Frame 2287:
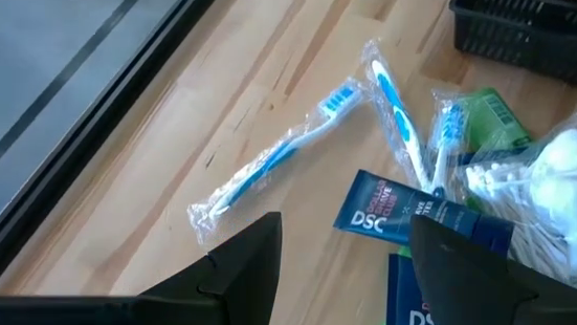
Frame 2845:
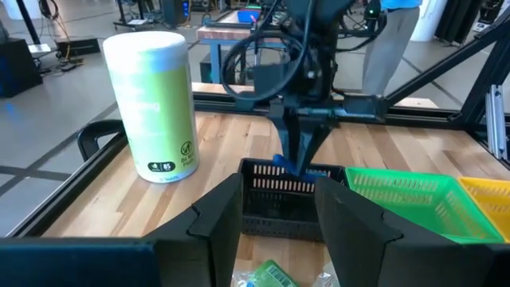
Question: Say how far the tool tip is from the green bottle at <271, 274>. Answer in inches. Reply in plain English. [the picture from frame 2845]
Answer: The separation between the fingertips and the green bottle at <271, 274> measures 7.8in.

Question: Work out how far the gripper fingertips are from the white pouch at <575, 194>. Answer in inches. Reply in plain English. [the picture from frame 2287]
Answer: Distance from the claw tips to the white pouch at <575, 194> is estimated at 5.9in.

